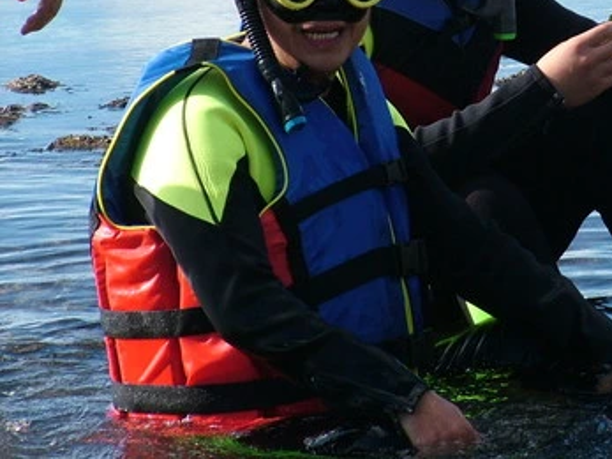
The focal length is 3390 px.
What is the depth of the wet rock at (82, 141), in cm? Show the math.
Endpoints: (49, 143), (108, 142)
Real span ~ 18.0 cm
Span in the image = sqrt((108 - 49)**2 + (143 - 142)**2) = 59 px
Distance from the camera = focal length * real span / span in the image = 3390 * 18.0 / 59 = 1034.2 cm
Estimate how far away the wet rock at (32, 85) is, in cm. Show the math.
Endpoints: (6, 84), (59, 84)
Real span ~ 18.1 cm
Span in the image = 59 - 6 = 53 px
Distance from the camera = focal length * real span / span in the image = 3390 * 18.1 / 53 = 1157.7 cm
